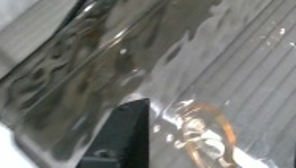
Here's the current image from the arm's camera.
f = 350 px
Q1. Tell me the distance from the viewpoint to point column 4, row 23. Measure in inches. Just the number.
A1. 12.7

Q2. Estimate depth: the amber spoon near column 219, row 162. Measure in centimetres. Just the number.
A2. 19.4

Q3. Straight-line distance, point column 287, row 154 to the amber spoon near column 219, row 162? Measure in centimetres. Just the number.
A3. 3.9

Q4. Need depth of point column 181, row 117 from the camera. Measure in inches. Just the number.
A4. 8.6

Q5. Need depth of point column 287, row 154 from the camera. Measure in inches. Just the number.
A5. 7.3

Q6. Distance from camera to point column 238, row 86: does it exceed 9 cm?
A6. yes

